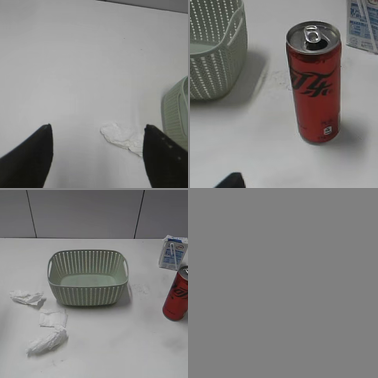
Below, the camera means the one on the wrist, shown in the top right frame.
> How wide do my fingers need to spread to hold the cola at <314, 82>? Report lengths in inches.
2.2
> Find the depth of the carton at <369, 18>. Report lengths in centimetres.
50.0
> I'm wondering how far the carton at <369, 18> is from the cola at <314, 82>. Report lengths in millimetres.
215
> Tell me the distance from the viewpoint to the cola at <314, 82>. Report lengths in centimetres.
34.2
